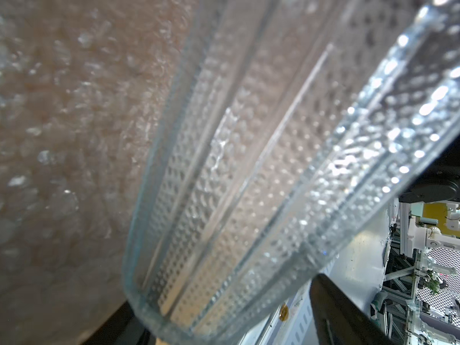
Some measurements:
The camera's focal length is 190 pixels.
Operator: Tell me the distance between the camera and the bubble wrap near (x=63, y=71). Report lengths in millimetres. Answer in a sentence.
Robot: The bubble wrap near (x=63, y=71) is at a depth of 79 millimetres.
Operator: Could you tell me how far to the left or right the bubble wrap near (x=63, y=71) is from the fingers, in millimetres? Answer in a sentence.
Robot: The lateral move that lines the hand up with the bubble wrap near (x=63, y=71) is 69 millimetres to the left.
